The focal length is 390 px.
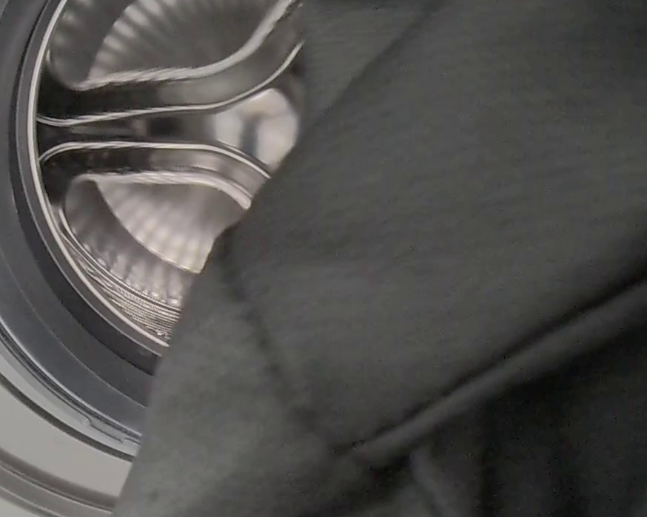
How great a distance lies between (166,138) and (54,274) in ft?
0.80

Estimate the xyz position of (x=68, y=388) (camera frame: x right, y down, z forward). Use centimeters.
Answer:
(-11.1, 5.0, 14.4)

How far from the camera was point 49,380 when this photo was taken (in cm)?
13.9

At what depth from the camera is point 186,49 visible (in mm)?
362

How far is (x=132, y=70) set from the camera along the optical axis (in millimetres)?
357

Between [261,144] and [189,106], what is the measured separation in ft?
0.27

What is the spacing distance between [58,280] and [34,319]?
4.9 centimetres

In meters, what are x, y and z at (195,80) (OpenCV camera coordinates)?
(-0.126, -0.177, 0.369)

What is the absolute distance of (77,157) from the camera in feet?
1.21

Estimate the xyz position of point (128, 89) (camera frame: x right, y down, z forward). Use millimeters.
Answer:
(-192, -172, 360)

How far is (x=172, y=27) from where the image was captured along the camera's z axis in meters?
0.35

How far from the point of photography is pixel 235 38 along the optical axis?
1.214 feet

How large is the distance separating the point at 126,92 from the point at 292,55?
165 mm

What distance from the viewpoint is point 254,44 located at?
37.3 cm

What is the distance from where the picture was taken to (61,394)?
143 mm

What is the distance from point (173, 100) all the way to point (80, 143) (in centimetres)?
10.4

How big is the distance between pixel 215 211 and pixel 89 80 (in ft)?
0.62

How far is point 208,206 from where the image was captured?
42.8 cm
